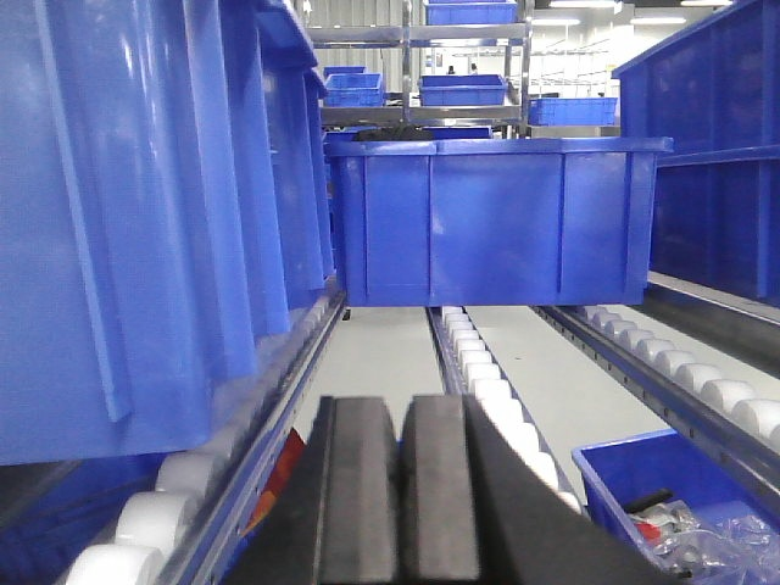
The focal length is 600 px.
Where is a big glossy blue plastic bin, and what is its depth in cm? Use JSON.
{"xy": [702, 88], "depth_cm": 66.0}
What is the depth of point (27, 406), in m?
0.21
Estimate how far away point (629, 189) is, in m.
0.62
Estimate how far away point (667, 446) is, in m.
1.07
